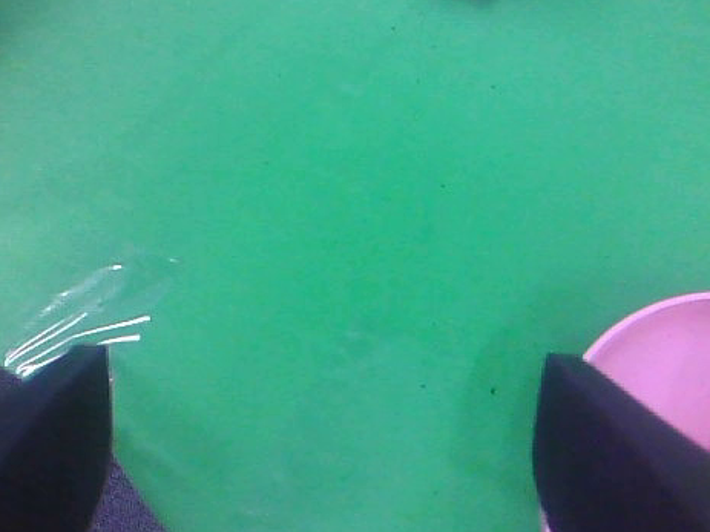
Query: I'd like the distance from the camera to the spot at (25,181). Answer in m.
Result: approx. 0.400 m
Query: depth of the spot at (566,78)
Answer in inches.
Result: approx. 17.5 in
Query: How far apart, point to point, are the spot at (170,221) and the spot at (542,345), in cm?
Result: approx. 19.8 cm
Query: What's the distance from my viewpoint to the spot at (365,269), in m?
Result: approx. 0.394 m
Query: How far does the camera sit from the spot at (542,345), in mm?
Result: approx. 385 mm
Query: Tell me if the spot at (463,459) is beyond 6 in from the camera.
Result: yes
